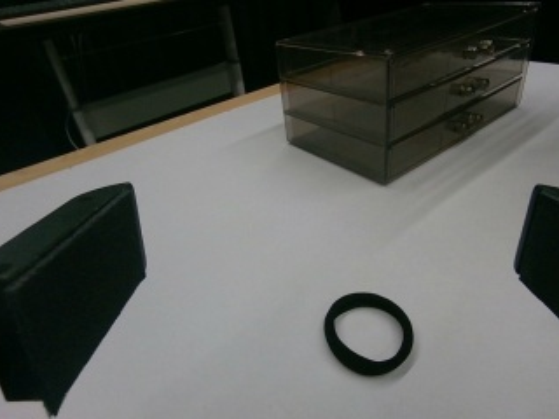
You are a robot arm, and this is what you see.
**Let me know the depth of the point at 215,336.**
21.1 centimetres

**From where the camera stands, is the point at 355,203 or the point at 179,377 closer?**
the point at 179,377

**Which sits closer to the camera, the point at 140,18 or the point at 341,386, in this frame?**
the point at 341,386

